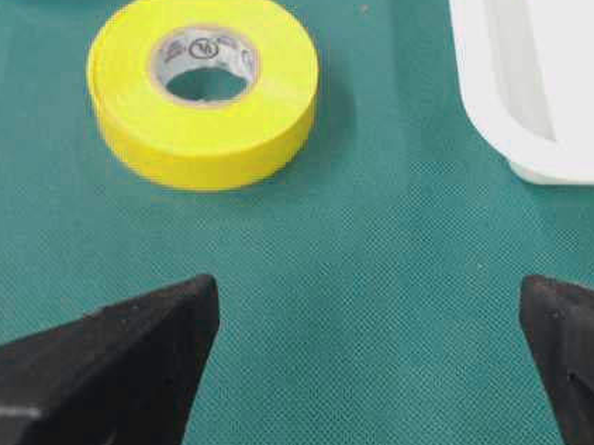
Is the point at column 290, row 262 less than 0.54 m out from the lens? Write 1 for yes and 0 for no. 1
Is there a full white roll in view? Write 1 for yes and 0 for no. 0
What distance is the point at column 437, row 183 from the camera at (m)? approx. 0.300 m
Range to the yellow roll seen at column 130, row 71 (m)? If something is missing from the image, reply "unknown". approx. 0.296 m
